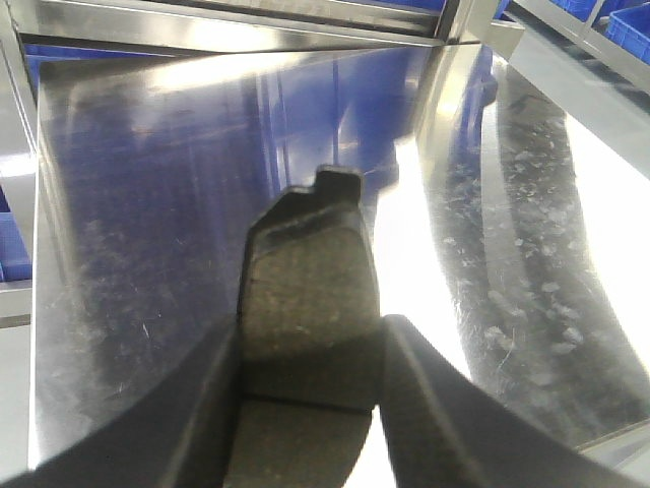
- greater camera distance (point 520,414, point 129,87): Point 129,87
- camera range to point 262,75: 61 centimetres
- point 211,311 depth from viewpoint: 36 centimetres
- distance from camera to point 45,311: 35 centimetres
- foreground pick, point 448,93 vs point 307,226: Point 307,226
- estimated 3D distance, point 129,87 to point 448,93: 39 centimetres
